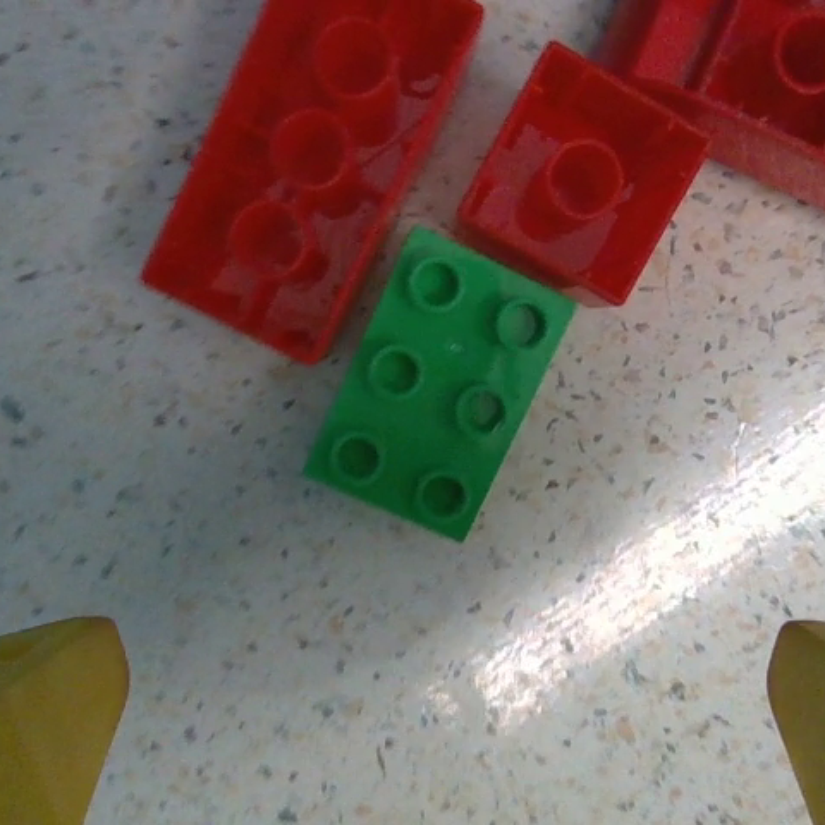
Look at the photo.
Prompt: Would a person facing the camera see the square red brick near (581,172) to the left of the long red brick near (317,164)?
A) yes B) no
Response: A

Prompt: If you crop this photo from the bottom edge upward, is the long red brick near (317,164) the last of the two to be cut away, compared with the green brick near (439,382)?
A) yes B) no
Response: A

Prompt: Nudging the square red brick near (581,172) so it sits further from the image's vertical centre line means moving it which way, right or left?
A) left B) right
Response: B

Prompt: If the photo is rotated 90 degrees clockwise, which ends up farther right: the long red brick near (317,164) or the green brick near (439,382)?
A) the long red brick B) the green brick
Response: A

